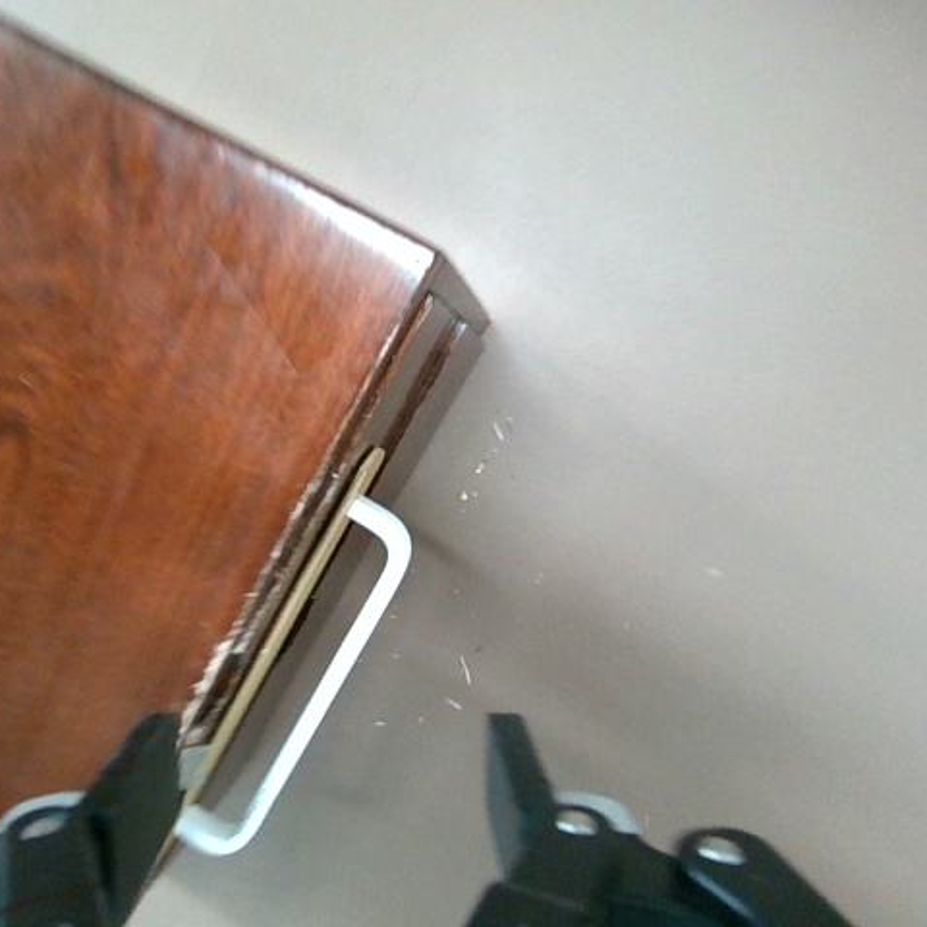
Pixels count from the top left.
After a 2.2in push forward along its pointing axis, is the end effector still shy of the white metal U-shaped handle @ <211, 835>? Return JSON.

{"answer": true}

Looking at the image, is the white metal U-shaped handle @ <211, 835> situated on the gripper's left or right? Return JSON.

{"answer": "left"}

